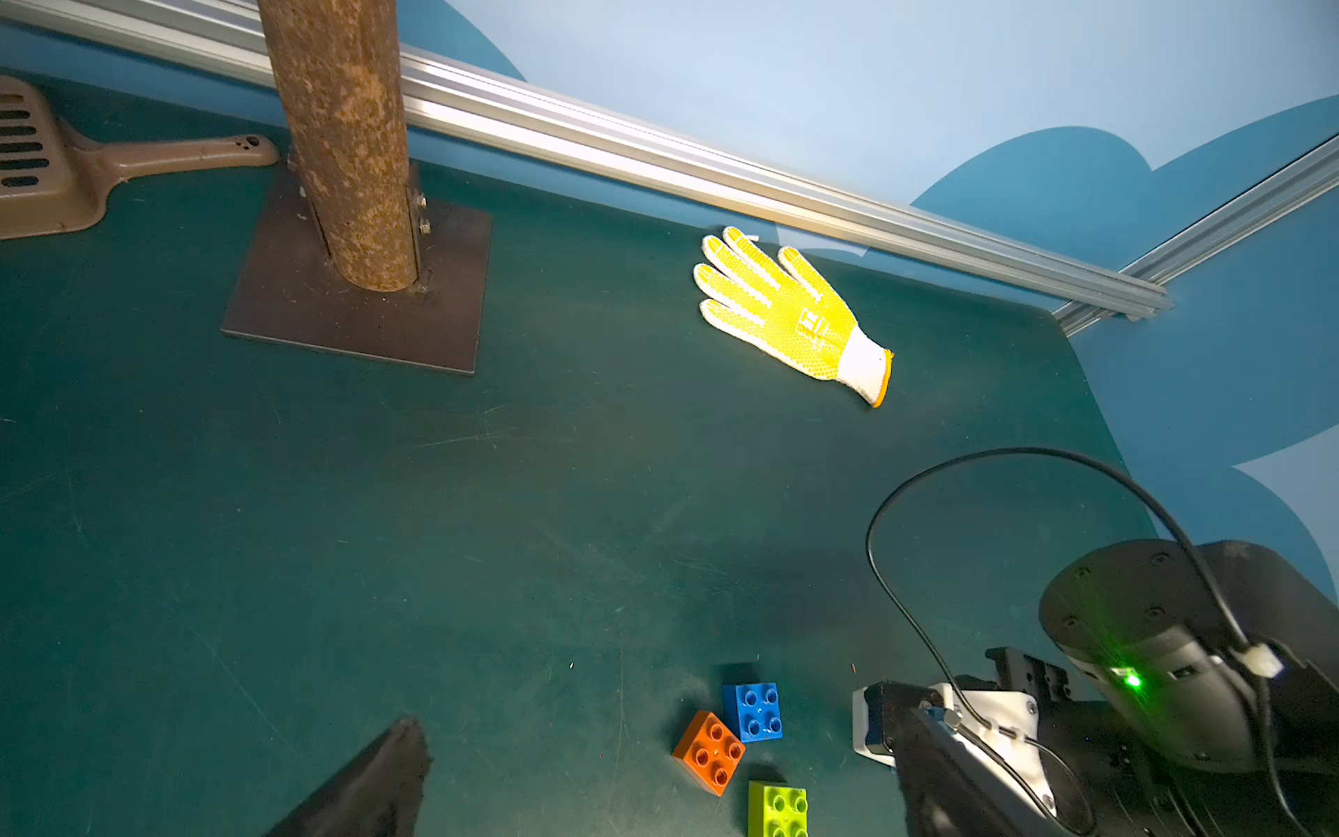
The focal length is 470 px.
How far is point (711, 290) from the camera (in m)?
0.433
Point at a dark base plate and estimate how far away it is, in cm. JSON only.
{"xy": [295, 303], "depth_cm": 30.3}
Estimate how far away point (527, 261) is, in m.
0.379
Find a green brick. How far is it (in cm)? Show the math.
Location: (778, 806)
Edge pixels: (749, 809), (807, 809)
Size in pixels = 807 − 749 = 58 px
Real size ≈ 3.7 cm
Depth = focal length × real size ÷ size in pixels = 470 × 3.7 ÷ 58 = 30.0 cm
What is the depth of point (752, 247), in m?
0.467
